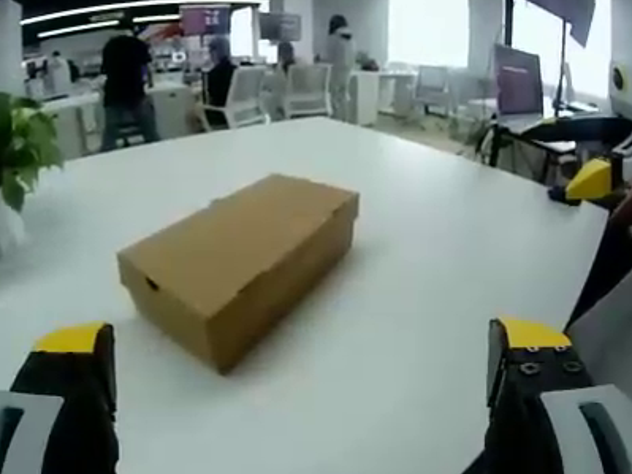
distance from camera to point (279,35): 339 centimeters
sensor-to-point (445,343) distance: 35 centimeters
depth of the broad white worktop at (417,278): 46 centimeters
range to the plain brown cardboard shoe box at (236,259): 34 centimeters
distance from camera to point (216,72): 253 centimeters
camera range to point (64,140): 233 centimeters
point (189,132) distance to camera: 299 centimeters
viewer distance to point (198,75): 304 centimeters
